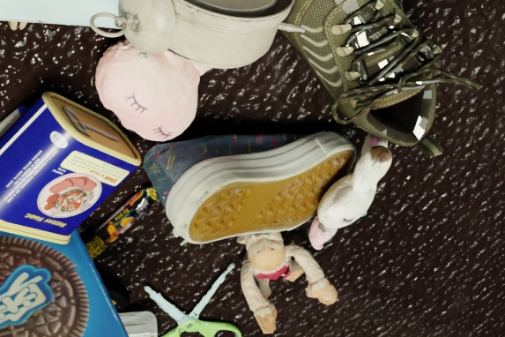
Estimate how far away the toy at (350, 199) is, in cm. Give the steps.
Edge pixels: (388, 142), (312, 247)
Real size ~ 11.4 cm
Size in pixels = sqrt((388 - 312)**2 + (247 - 142)**2) = 130 px
Focal length ~ 810 px
Distance = focal length * real size / size in pixels = 810 * 11.4 / 130 = 71.0 cm
